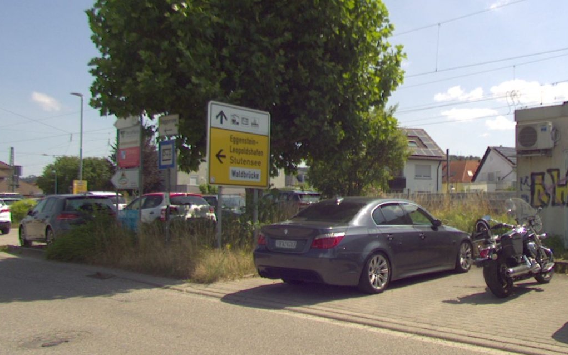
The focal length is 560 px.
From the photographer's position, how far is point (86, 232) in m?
13.0

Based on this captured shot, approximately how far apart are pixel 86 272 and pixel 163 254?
1.70 meters

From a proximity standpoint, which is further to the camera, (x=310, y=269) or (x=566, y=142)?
(x=566, y=142)

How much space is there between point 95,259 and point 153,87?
4.08 metres

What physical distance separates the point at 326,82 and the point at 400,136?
5711 millimetres

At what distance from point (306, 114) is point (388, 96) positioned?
2640mm

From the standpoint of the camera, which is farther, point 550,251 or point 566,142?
point 566,142

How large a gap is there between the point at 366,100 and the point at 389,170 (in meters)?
4.68

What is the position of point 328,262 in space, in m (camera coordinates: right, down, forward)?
(0.61, 1.12, 7.43)

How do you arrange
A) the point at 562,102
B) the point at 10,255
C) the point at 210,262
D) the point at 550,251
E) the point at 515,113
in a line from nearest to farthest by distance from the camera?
the point at 550,251
the point at 210,262
the point at 562,102
the point at 515,113
the point at 10,255

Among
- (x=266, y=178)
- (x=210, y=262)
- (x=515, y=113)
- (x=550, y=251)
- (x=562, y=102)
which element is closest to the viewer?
(x=550, y=251)

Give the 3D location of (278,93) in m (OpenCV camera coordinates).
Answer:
(-0.07, -1.71, 11.79)

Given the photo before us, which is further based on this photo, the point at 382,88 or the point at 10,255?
the point at 10,255

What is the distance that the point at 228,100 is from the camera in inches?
490

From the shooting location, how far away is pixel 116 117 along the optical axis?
480 inches

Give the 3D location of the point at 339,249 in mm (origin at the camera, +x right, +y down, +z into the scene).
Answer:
(764, 958, 7550)

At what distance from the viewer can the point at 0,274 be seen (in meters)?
11.8

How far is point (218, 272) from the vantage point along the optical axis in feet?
31.4

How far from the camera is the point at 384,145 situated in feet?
55.9

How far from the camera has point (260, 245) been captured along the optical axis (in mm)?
8338

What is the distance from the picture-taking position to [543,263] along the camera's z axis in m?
8.25

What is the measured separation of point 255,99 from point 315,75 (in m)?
1.43

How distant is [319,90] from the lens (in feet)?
42.8
